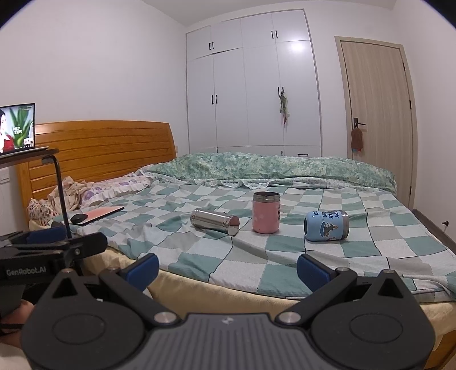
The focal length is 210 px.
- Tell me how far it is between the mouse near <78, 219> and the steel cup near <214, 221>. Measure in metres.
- 0.599 m
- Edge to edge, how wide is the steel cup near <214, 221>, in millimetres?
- 54 mm
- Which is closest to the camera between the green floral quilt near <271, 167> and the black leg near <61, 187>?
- the black leg
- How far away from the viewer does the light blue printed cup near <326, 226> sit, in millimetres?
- 505 mm
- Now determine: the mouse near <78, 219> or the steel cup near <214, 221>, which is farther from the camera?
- the mouse
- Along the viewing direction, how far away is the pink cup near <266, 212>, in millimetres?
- 598 mm
